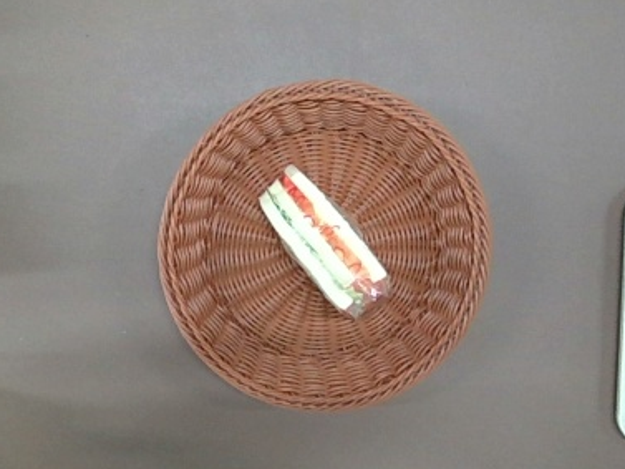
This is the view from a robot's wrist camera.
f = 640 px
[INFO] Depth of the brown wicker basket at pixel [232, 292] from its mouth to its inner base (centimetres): 4.6
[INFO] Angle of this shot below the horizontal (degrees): 85
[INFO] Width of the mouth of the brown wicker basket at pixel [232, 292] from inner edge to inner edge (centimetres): 27.6
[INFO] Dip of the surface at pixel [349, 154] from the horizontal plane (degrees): 1
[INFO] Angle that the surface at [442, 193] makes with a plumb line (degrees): 32
